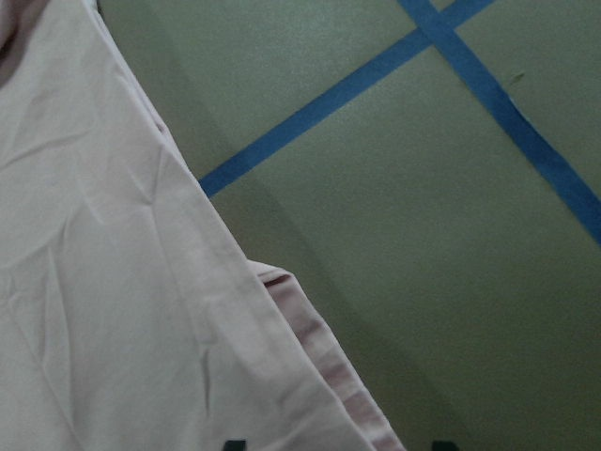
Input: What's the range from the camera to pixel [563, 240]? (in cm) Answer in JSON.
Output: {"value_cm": 15.6}
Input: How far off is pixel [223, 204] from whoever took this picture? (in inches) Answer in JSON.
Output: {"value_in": 7.5}
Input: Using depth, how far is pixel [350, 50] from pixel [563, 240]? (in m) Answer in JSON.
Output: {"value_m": 0.115}
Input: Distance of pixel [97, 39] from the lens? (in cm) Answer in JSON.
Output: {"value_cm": 22.0}
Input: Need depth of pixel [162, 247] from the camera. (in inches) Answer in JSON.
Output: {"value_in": 7.4}
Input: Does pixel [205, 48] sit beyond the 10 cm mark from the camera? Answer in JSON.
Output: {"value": true}
